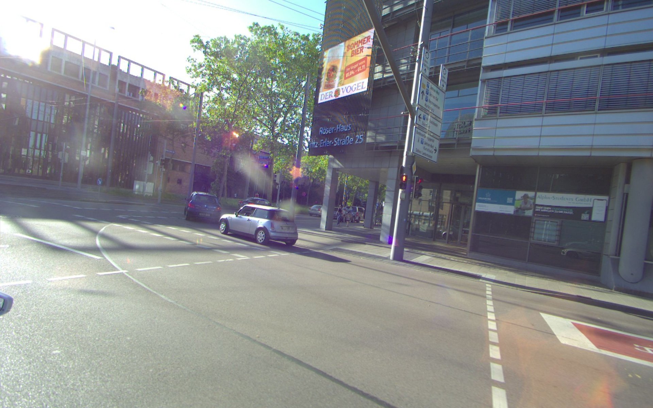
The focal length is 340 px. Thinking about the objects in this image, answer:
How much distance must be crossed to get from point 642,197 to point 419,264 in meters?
7.36

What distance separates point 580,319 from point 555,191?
8323 mm

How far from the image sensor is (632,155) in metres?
10.8

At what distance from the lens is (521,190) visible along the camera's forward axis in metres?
14.5

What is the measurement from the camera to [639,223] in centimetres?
1091

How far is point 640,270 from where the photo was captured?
10.9 m

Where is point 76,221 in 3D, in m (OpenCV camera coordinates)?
(-8.54, 0.27, 11.41)

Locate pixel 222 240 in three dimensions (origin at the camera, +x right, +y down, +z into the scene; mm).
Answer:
(-3788, 938, 12021)

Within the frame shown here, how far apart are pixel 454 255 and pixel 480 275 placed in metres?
4.16

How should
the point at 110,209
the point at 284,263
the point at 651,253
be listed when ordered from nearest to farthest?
the point at 284,263 < the point at 651,253 < the point at 110,209

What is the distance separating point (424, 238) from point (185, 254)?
16.8m

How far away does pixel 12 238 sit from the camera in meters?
7.41

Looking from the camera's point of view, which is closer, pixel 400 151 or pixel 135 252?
pixel 135 252

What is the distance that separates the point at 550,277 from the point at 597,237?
2663 mm

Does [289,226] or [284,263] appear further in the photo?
[289,226]

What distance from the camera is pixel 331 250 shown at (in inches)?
538

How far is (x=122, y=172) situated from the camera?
172 feet

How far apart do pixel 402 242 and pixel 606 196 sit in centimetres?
785

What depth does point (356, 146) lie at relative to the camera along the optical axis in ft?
59.2

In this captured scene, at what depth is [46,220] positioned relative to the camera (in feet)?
35.1

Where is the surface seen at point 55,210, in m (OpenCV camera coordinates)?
(-11.05, -0.10, 13.63)

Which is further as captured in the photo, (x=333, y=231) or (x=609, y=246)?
(x=333, y=231)

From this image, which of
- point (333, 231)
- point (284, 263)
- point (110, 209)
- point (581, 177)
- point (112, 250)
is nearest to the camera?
point (112, 250)
